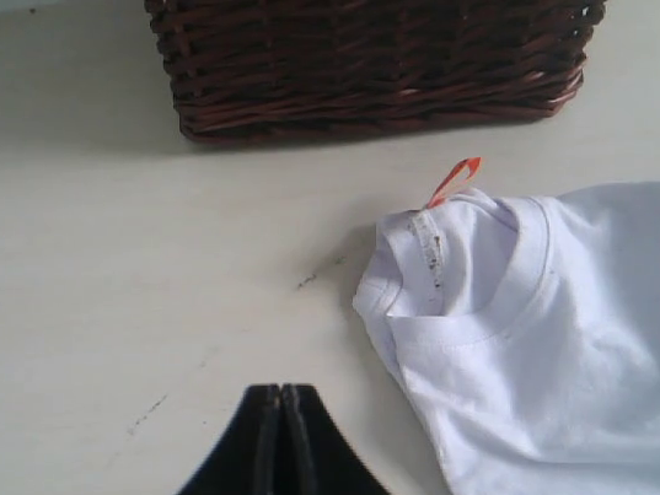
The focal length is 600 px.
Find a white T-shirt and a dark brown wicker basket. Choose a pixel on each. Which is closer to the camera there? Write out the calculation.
White T-shirt: at (516, 313), depth ≈ 31.4 cm
Dark brown wicker basket: at (259, 68), depth ≈ 37.6 cm
Compare the depths: 31.4 < 37.6
Closer to the camera: white T-shirt
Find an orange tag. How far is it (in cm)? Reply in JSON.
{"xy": [472, 165], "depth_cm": 35.8}
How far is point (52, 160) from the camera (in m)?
0.462
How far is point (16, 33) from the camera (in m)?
0.563
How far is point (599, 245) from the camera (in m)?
0.335
